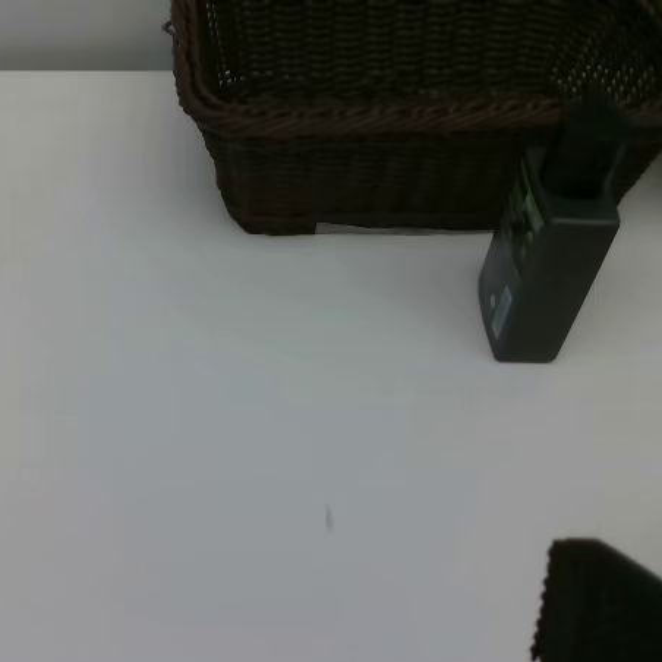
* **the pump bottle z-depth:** 42.0 centimeters
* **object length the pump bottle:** 14.2 centimeters
